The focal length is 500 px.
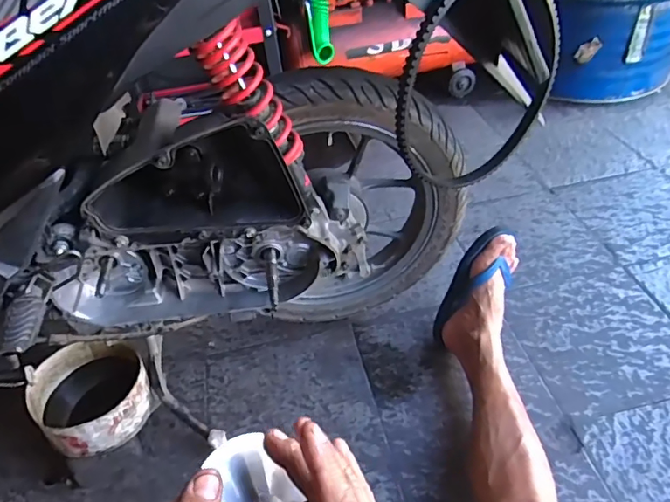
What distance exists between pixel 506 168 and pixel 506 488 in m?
0.915

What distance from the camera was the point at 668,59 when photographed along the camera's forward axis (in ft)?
5.140

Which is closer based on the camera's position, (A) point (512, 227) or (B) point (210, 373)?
(B) point (210, 373)

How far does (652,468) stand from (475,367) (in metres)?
0.286

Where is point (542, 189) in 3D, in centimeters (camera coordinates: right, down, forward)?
(52.3, -15.5, 128.1)

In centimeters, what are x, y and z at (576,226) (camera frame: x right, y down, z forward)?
(55.9, -5.7, 117.3)

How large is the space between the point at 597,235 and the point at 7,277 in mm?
1126

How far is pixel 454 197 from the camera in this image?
0.826 meters

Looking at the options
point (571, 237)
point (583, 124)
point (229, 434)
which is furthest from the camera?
point (583, 124)

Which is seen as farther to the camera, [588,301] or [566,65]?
[566,65]

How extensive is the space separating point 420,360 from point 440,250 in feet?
0.688

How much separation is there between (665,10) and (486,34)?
1171 mm

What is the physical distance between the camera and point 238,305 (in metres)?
0.811

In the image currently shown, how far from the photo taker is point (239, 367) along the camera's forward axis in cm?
96.4

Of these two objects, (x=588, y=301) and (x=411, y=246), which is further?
(x=588, y=301)

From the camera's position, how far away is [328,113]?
2.305ft

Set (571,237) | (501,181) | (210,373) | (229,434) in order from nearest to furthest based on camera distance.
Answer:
(229,434), (210,373), (571,237), (501,181)

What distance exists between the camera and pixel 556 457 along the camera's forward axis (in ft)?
2.604

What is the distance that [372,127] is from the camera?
2.357 feet

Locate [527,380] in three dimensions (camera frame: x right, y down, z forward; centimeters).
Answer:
(33.4, 22.5, 88.5)

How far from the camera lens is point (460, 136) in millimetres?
1559

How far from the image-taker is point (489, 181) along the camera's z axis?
134.4 cm

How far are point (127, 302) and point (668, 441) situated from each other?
34.68 inches
